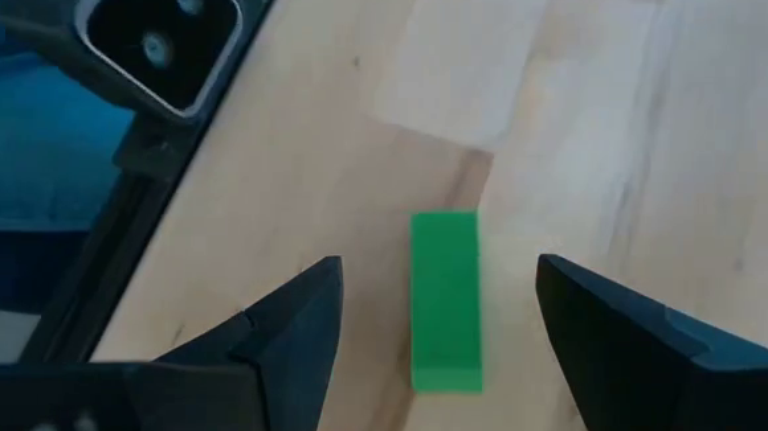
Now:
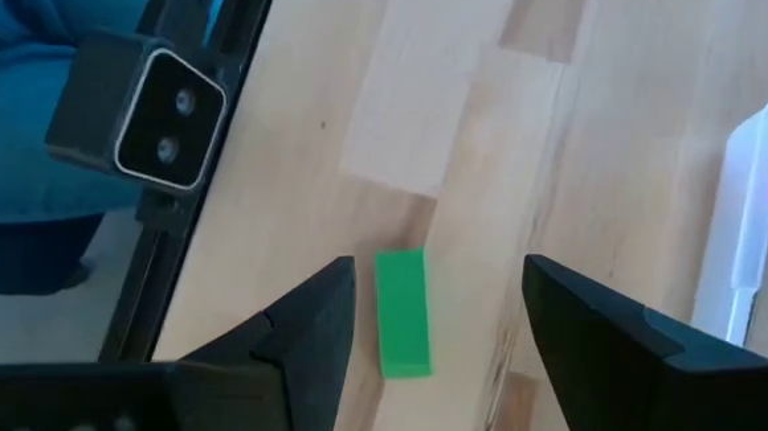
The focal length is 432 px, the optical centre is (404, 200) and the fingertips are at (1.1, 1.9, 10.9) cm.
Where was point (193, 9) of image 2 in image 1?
out of view
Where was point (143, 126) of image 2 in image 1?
[127, 2]
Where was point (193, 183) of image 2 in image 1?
[190, 108]
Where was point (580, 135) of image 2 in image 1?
[682, 84]
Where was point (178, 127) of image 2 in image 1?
[175, 27]
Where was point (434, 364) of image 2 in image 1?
[486, 373]
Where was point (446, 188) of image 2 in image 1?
[507, 142]
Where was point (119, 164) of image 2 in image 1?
[88, 41]
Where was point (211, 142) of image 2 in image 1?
[216, 65]
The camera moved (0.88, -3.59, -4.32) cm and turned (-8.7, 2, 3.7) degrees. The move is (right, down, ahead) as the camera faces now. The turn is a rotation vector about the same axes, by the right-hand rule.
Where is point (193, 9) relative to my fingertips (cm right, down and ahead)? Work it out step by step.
In image 1: out of view, so can't triangulate
Depth by eye ≈ 16.4 cm
Right of the camera = (x - centre x) · depth / focal length = (193 - 404) · 16.4 / 432 = -8.0 cm
Down from the camera = (y - centre y) · depth / focal length = (9 - 200) · 16.4 / 432 = -7.3 cm
Offset = (right, down, depth) - fingertips = (-8.0, -7.3, 16.4) - (1.1, 1.9, 10.9) = (-9.1, -9.2, 5.5) cm
Would closing now pinch that exact spot? no
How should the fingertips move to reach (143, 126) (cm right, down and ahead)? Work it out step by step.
In image 1: (127, 2)
Lens distortion: small
Corrected for the turn = (127, 2) rotated by (8.7, -2, -3.7) degrees = (64, -69)
Disparity in y = -69 - 126 = -195 px
Pixels from centre = -69 - 200 = -269 px
Depth = (focal length · move down - pixels from centre · move ahead) / disparity = (432 · (-3.59) - (-269) · (-4.32)) / (-195) = (-1550.88 - 1162.08) / (-195) = -2712.96 / (-195) = 13.9 cm
Right of the camera = (x - centre x) · depth / focal length = (143 - 404) · 13.9 / 432 = -8.4 cm
Down from the camera = (y - centre y) · depth / focal length = (126 - 200) · 13.9 / 432 = -2.4 cm
Offset = (right, down, depth) - fingertips = (-8.4, -2.4, 13.9) - (1.1, 1.9, 10.9) = (-9.5, -4.3, 3.0) cm
Would closing now pinch that exact spot? no
